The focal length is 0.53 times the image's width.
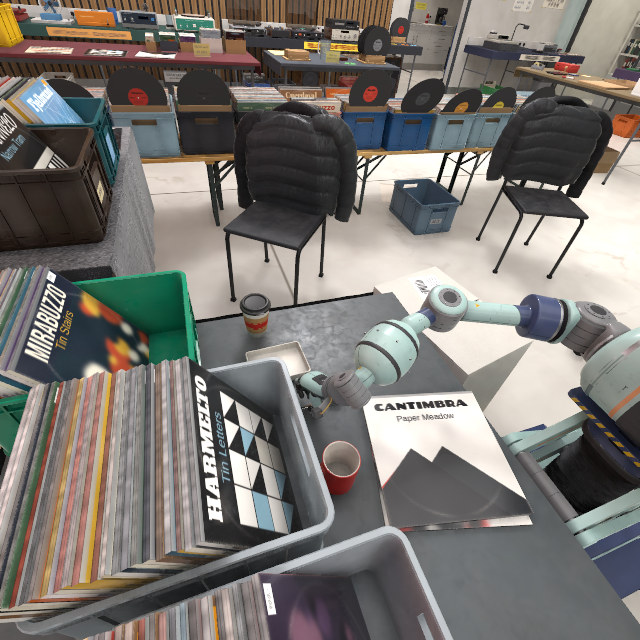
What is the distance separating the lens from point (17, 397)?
2.102 feet

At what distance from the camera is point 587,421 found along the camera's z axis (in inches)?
34.27

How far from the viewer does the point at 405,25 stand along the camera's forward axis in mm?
5594

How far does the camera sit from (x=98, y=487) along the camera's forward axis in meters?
0.485

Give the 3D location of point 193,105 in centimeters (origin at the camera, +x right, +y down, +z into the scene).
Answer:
(-75.2, -127.5, 210.1)

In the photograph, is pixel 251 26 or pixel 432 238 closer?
pixel 432 238

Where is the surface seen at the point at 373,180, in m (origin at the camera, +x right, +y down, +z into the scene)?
(0.531, -1.384, 3.507)

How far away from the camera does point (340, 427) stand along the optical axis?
2.903ft

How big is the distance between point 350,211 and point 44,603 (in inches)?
70.61

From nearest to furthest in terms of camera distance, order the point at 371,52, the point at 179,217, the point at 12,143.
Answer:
1. the point at 12,143
2. the point at 179,217
3. the point at 371,52

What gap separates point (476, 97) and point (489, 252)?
108.9 cm

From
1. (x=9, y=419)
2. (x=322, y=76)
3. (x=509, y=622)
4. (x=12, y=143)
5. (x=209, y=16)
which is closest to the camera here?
(x=509, y=622)

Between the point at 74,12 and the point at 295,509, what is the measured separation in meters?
6.062

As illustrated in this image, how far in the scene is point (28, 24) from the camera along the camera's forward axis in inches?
160.49

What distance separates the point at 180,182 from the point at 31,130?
2.207m

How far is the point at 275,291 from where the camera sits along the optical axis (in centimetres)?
212.6

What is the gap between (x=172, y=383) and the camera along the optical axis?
61.3 cm

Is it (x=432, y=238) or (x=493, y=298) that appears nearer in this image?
(x=493, y=298)

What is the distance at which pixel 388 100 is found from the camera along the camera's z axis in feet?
8.634

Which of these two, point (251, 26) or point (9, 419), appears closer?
point (9, 419)

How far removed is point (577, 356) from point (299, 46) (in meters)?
5.415

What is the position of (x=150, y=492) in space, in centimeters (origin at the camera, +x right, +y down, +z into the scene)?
(-23.0, 23.4, 47.9)

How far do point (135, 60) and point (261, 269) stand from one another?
2335mm
